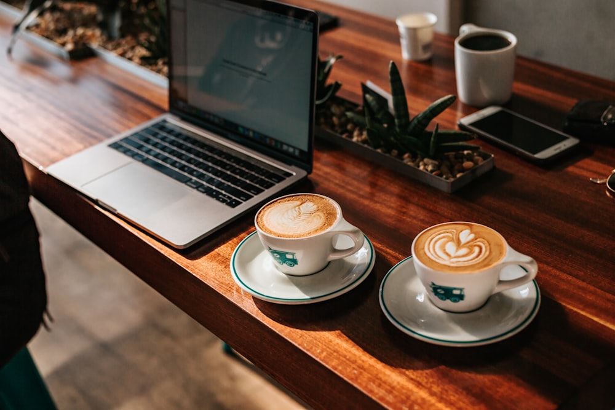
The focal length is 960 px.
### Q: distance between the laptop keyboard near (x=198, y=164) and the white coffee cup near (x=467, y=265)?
17.5 in.

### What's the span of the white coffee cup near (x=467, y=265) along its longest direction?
4.8 in.

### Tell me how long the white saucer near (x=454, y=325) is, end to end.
5.9 in.

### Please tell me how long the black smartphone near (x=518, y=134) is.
5.9 in.

